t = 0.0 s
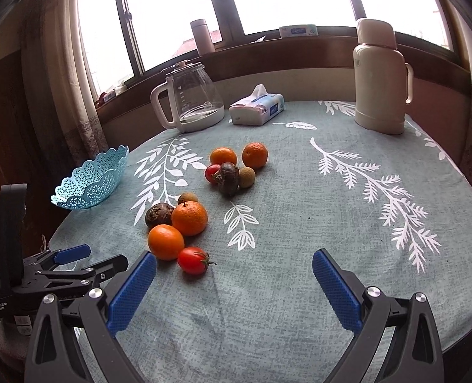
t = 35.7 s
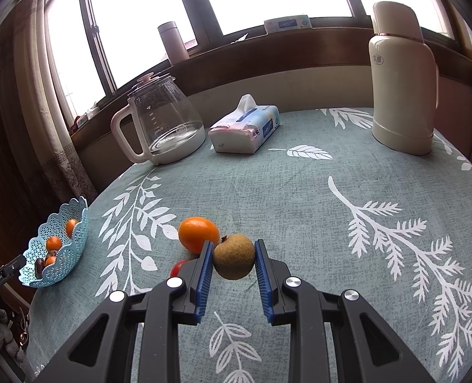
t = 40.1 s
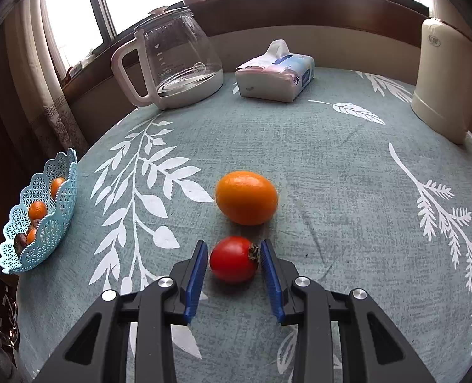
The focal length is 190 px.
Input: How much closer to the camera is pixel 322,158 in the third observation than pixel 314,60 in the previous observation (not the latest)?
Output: 23.0 cm
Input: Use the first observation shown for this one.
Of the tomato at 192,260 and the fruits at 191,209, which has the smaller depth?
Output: The tomato
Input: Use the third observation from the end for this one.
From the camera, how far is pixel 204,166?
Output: 33.0 cm
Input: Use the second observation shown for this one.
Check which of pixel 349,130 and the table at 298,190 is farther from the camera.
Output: Pixel 349,130
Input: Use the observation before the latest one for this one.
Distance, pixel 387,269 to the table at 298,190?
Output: 13.4 cm
